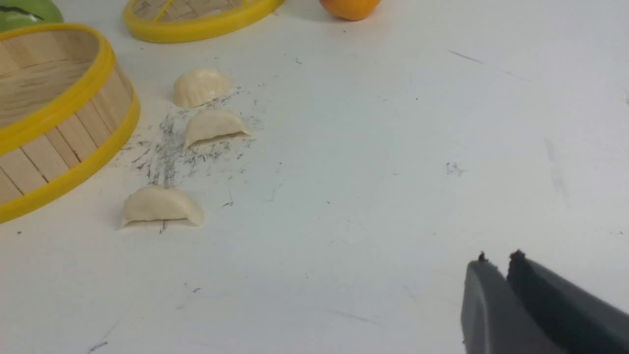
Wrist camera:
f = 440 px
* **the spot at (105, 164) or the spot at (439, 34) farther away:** The spot at (439, 34)
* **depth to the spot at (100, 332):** 25.8 cm
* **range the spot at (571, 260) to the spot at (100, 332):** 26.7 cm
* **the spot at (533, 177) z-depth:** 29.1 cm
